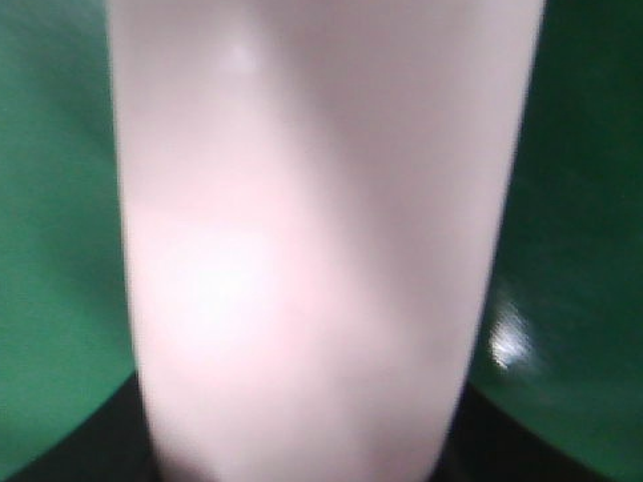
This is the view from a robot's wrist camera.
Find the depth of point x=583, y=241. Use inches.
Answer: ~6.0 inches.
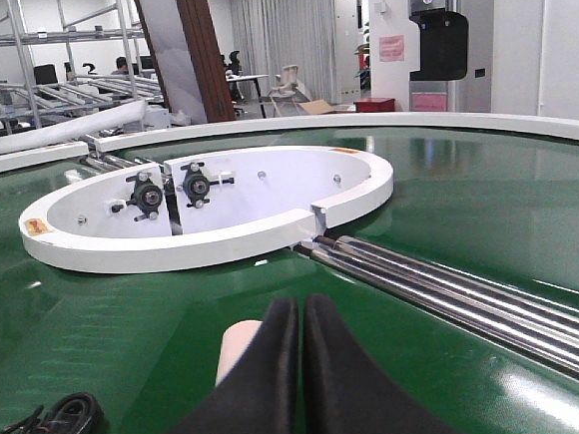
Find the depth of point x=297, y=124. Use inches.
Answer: ~67.0 inches.
